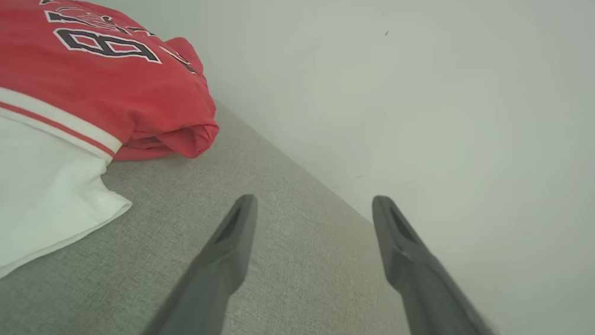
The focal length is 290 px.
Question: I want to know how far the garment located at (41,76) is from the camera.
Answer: 19.1 cm

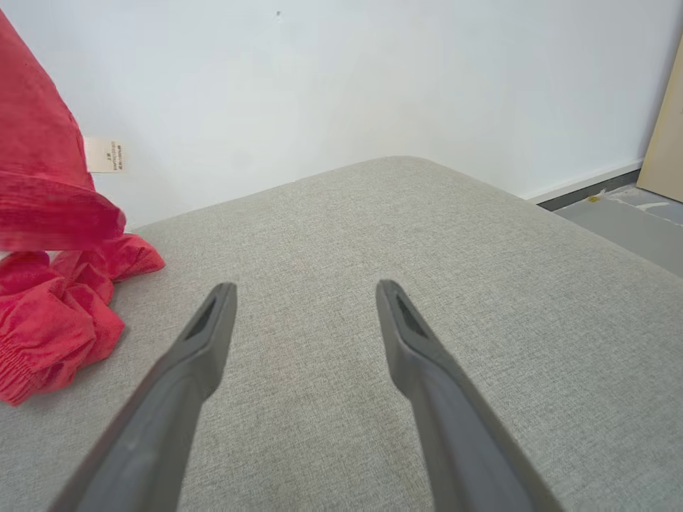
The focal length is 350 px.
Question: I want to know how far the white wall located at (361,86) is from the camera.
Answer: 64.0 cm

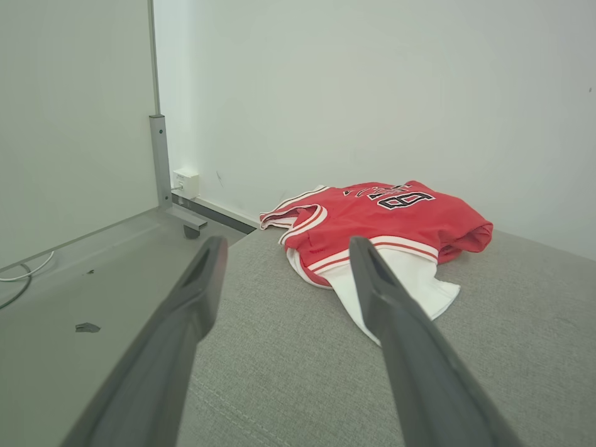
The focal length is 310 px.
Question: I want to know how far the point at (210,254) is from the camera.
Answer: 9.4 cm

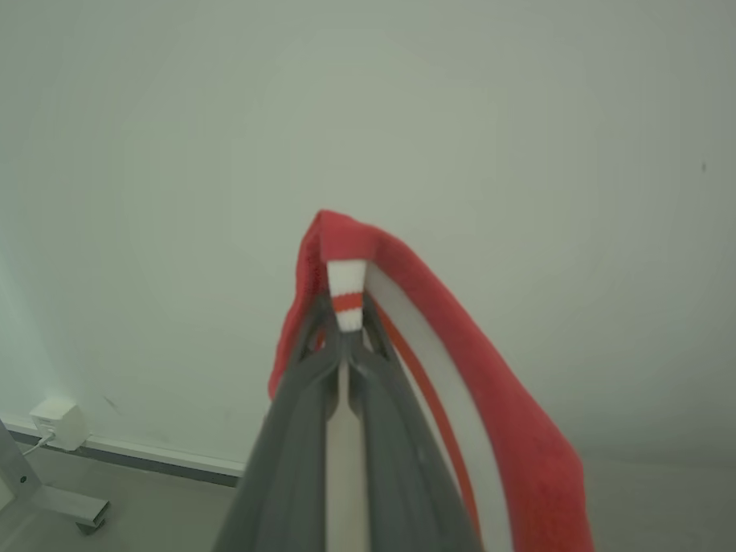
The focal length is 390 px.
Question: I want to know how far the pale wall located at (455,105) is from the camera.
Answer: 41.3 cm

